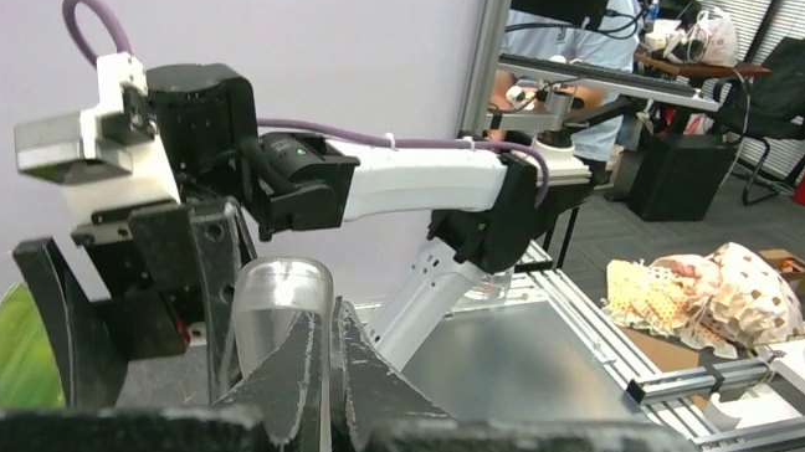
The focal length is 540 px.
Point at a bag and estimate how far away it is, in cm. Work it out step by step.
Location: (714, 24)
Edge pixels: (716, 9), (720, 64)
Span in the image = √((720 - 716)² + (64 - 9)²) = 55 px
True span ≈ 28.2 cm
Distance = focal length × true span / span in the image = 540 × 28.2 / 55 = 276.9 cm
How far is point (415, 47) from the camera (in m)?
0.742
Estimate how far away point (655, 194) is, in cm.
297.8
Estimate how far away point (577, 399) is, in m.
0.804
